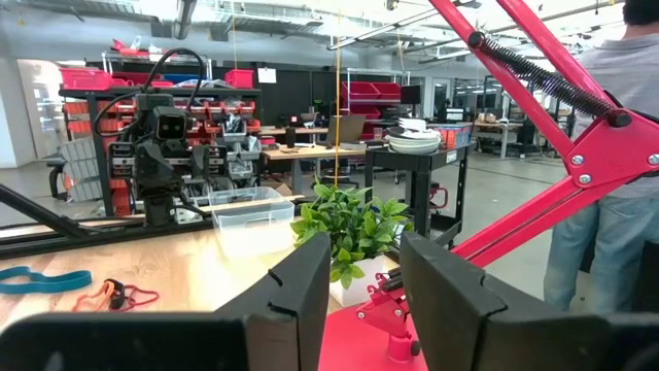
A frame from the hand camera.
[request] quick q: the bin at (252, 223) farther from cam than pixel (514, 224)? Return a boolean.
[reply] True
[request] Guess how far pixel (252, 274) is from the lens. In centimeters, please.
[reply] The camera is 51.1 centimeters from pixel (252, 274).
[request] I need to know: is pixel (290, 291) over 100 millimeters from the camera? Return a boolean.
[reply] False
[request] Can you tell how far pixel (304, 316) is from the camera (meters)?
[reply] About 0.063 meters.
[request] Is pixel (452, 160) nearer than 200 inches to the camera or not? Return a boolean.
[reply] True
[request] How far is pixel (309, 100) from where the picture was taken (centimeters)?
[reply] Around 463.8 centimeters.
